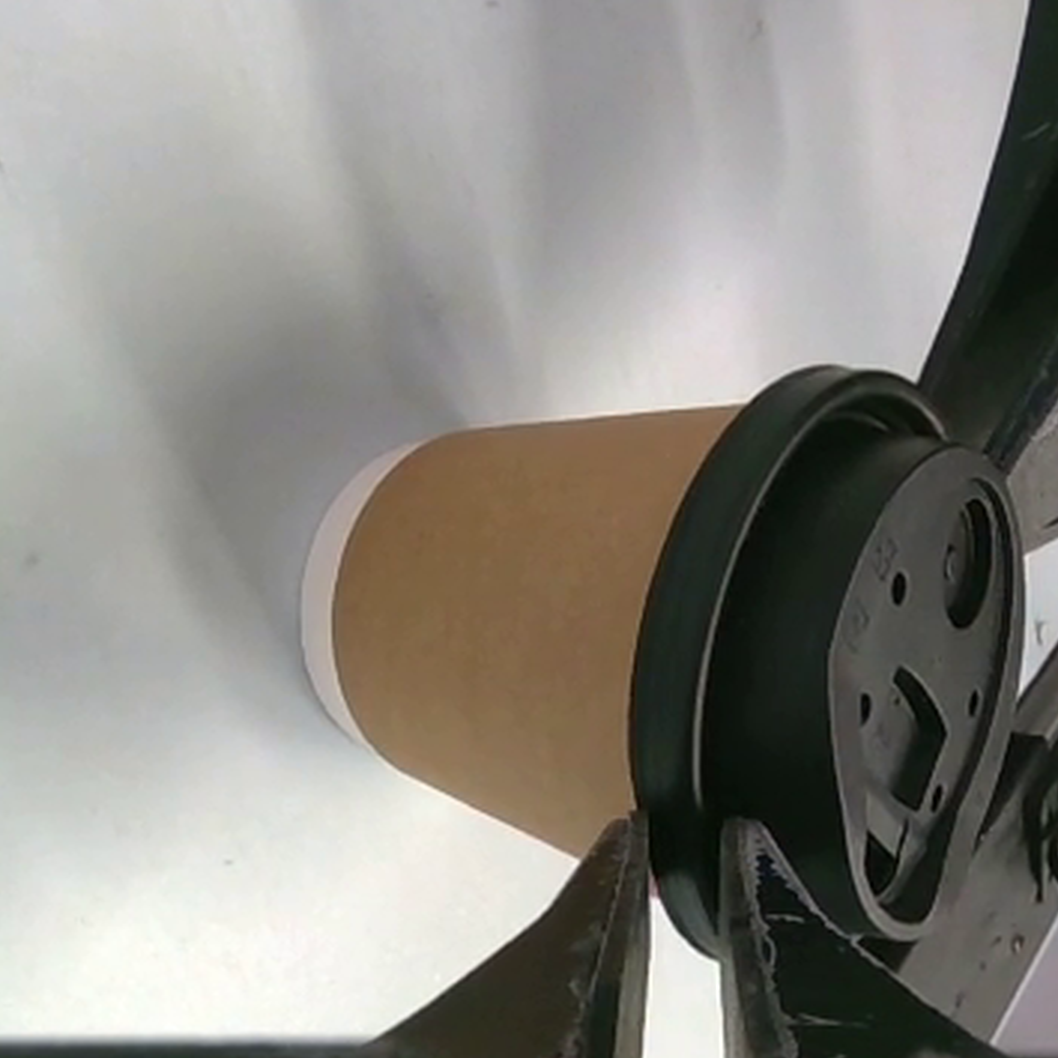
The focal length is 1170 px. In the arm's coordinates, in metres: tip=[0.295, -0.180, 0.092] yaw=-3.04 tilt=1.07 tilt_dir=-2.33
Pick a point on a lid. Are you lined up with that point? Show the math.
Lid: pixel (880, 682)
Spot straight below the gripper: (502, 795)
Error right in the picture ≈ 0.021 m
Error up in the picture ≈ 0.019 m
Picture right, in the arm's axes = (cos(yaw), sin(yaw)) = (cos(-3.04), sin(-3.04)) = (-0.995, -0.101)
Picture up, in the arm's axes = (-sin(yaw), cos(yaw)) = (0.101, -0.995)
Move = error right × picture right + error up × picture up = 0.021 × (-0.995, -0.101) + 0.019 × (0.101, -0.995) = (-0.019, -0.021) m
New position = tip + move = (0.295, -0.180) + (-0.019, -0.021) = (0.276, -0.201) m
Length of the move = √((-0.019)² + (-0.021)²) = 0.028 m
Lined up (within 0.02 m)? 0.028 ≥ 0.02, so no
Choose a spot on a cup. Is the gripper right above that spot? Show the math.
Cup: pixel (512, 623)
Spot straight below the gripper: (502, 795)
Error right in the picture ≈ 0.000 m
Error up in the picture ≈ 0.026 m
Picture right, in the arm's axes = (cos(yaw), sin(yaw)) = (cos(-3.04), sin(-3.04)) = (-0.995, -0.101)
Picture up, in the arm's axes = (-sin(yaw), cos(yaw)) = (0.101, -0.995)
Move = error right × picture right + error up × picture up = 0.000 × (-0.995, -0.101) + 0.026 × (0.101, -0.995) = (0.003, -0.026) m
New position = tip + move = (0.295, -0.180) + (0.003, -0.026) = (0.298, -0.206) m
Length of the move = √(0.003² + (-0.026)²) = 0.026 m
Lined up (within 0.02 m)? 0.026 ≥ 0.02, so no
